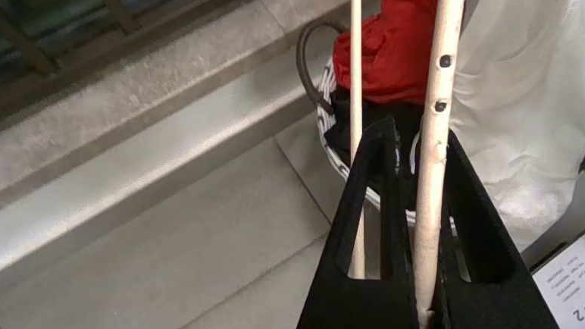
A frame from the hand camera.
how far away is the spot at pixel (303, 189) from the camera in this shot
[inches] Roughly is fine. Use a full sentence. Answer: Looking through the camera, the spot at pixel (303, 189) is about 40 inches away.
Depth reading at the laundry basket at pixel (333, 126) (inches)? Roughly is fine. Use a full sentence. Answer: The camera depth at the laundry basket at pixel (333, 126) is 26 inches.
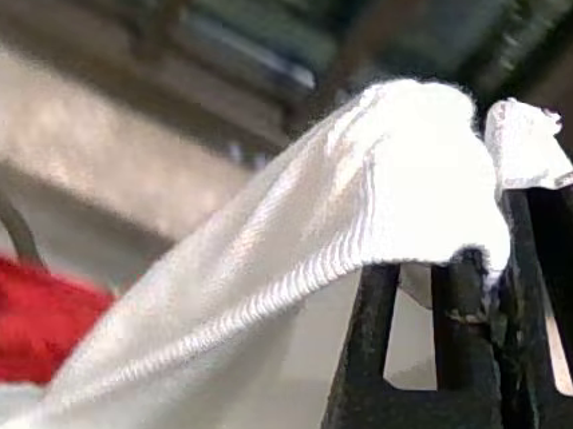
how far away is the spot at pixel (82, 128) from the camera in this shot
[inches] Roughly is fine. Use a full sentence. Answer: Looking through the camera, the spot at pixel (82, 128) is about 28 inches away.
Depth reading at the spot at pixel (85, 211) (inches)? Roughly is fine. Use a full sentence. Answer: The camera depth at the spot at pixel (85, 211) is 27 inches.
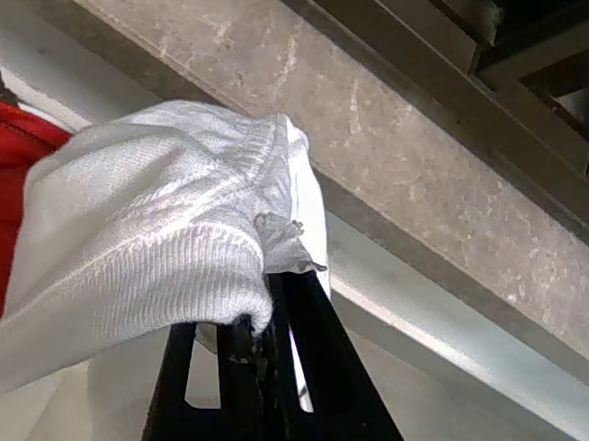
how far away is the spot at pixel (428, 3) from the camera in this shot
[inches] Roughly is fine. Use a full sentence. Answer: Looking through the camera, the spot at pixel (428, 3) is about 16 inches away.
Depth reading at the spot at pixel (466, 425) (inches)? Roughly is fine. Use a full sentence. Answer: The camera depth at the spot at pixel (466, 425) is 33 inches.
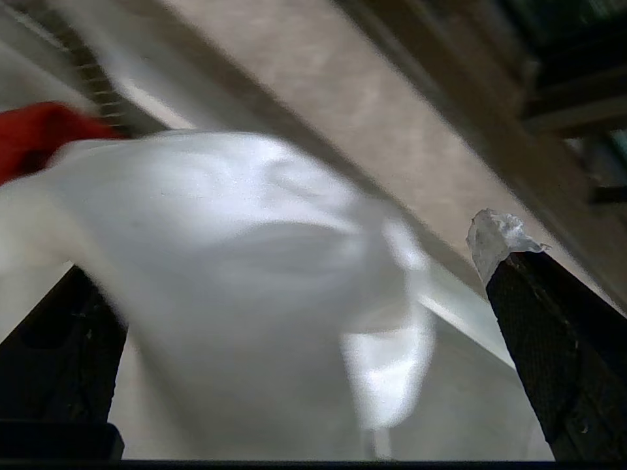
how far away is the spot at pixel (613, 281) from the camera in this shot
[inches] Roughly is fine. Use a full sentence. Answer: Looking through the camera, the spot at pixel (613, 281) is about 20 inches away.
Depth reading at the spot at pixel (601, 117) (inches)? Roughly is fine. Use a full sentence. Answer: The camera depth at the spot at pixel (601, 117) is 13 inches.
